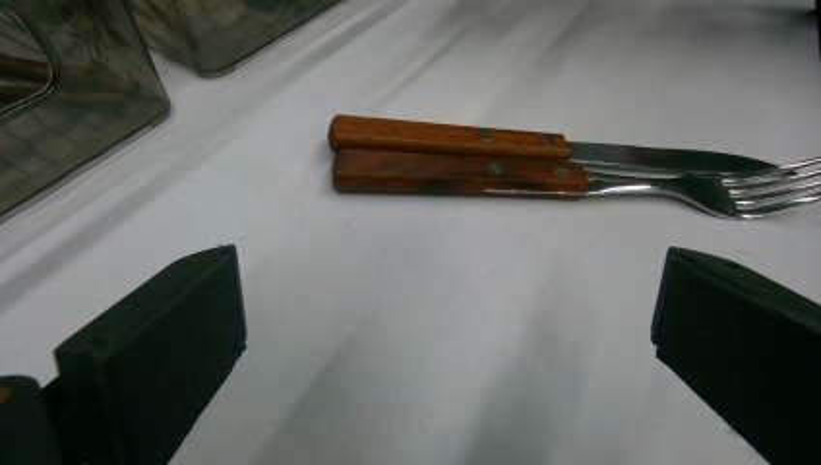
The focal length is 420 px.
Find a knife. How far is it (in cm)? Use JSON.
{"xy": [514, 142], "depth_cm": 17.1}
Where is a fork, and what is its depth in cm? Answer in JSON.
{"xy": [543, 179], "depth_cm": 16.2}
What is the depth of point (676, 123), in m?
0.207
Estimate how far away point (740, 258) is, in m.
0.159
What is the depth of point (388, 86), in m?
0.207
